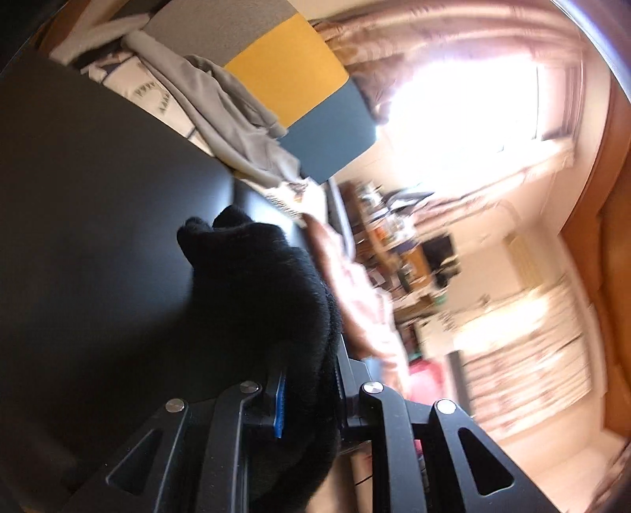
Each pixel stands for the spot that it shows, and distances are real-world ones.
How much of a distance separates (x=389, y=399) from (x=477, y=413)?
344.9 cm

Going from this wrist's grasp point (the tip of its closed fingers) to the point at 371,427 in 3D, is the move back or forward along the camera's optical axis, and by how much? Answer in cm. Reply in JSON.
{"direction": "back", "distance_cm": 6.7}

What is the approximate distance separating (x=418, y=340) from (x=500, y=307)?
50.37 inches

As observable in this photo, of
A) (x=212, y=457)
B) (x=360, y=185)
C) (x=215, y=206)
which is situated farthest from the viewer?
(x=360, y=185)

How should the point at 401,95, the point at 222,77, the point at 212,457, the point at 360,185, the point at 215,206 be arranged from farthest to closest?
the point at 360,185 > the point at 401,95 > the point at 222,77 > the point at 215,206 > the point at 212,457

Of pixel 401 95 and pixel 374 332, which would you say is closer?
pixel 374 332

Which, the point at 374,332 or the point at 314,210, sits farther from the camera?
the point at 314,210

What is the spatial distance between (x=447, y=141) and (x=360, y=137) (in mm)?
785

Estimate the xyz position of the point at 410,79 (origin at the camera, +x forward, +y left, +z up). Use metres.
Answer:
(0.716, -0.426, 0.823)

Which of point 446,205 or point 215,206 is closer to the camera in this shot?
point 215,206

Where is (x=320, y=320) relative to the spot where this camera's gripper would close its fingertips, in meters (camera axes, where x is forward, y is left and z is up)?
(-0.031, -0.004, 0.016)

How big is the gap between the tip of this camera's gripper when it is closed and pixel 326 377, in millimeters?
40

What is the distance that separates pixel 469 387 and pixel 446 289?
1.368 meters

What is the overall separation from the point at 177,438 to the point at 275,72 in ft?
3.199

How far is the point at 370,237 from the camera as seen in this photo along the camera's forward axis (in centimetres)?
142.7

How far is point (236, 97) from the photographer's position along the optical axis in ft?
2.003

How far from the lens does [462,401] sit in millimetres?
2313

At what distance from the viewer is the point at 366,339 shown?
603 mm

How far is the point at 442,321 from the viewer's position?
9.249 ft

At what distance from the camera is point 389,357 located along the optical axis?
24.49 inches

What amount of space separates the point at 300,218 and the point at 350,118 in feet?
2.067

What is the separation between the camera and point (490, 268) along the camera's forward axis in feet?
8.817

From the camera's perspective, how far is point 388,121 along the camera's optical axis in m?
0.962

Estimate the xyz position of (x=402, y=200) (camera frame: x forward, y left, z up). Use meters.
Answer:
(1.724, -0.713, 0.570)

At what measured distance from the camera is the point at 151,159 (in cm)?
28.1

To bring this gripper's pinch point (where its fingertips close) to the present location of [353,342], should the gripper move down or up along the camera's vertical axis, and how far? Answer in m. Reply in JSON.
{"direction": "down", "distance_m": 0.140}

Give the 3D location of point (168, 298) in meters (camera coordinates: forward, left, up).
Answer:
(0.244, 0.161, -0.027)
